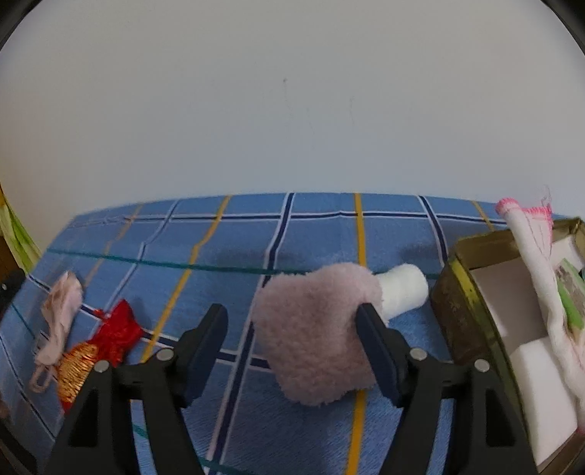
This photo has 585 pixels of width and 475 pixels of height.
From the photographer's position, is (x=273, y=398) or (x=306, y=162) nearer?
(x=273, y=398)

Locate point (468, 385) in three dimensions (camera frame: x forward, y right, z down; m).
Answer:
(0.054, 0.064, 0.052)

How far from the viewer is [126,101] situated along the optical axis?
0.22 metres

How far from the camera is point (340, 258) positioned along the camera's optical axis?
0.22 m

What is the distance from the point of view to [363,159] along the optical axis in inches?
10.03

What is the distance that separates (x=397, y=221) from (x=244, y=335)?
191 millimetres

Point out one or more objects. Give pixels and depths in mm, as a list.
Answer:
- fluffy mauve plush [316, 330]: 115 mm
- gold tin [466, 292]: 121 mm

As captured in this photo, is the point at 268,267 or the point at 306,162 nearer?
the point at 268,267

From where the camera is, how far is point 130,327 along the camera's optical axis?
6.73 inches

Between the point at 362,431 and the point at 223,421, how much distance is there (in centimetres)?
9.4

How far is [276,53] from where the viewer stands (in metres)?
0.18

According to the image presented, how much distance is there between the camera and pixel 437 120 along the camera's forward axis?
0.655 feet

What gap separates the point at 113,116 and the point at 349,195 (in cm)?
36.1

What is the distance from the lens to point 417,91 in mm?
184

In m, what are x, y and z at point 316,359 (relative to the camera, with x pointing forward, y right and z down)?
(0.112, 0.013, 0.064)

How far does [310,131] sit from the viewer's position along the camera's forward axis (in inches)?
9.55

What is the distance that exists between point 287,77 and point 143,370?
257 millimetres

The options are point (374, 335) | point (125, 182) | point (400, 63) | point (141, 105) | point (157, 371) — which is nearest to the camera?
point (157, 371)
